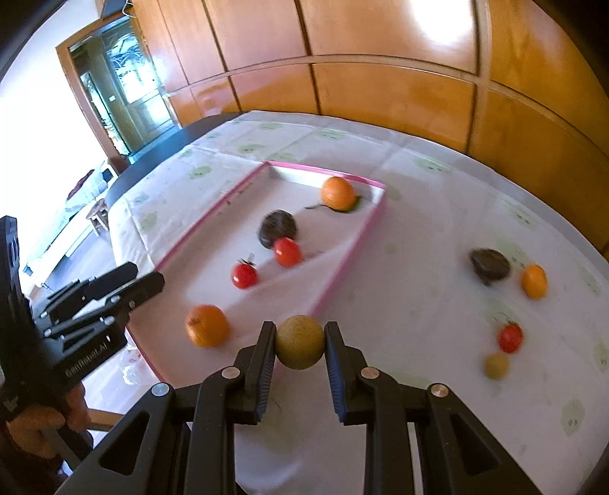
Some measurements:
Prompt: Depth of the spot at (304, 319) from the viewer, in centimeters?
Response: 11.1cm

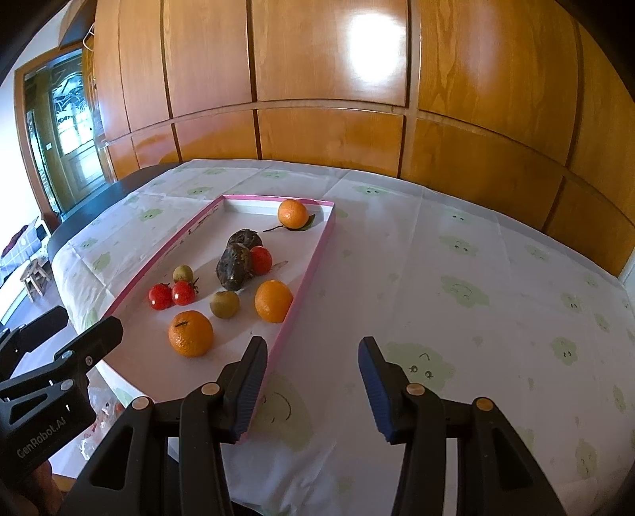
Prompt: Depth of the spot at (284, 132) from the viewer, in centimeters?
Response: 52.6cm

